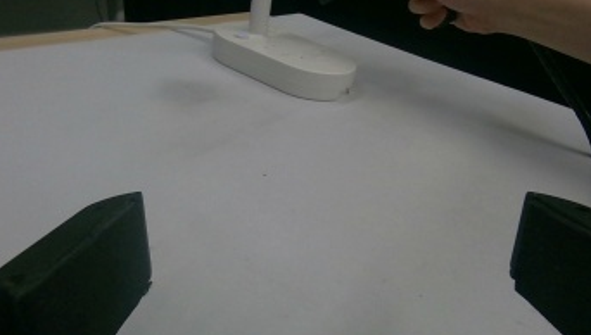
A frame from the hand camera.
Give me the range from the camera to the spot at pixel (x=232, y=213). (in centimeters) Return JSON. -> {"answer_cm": 22.7}
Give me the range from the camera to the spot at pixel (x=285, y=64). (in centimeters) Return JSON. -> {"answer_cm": 37.6}
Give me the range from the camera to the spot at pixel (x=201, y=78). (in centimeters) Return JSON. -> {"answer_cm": 38.3}
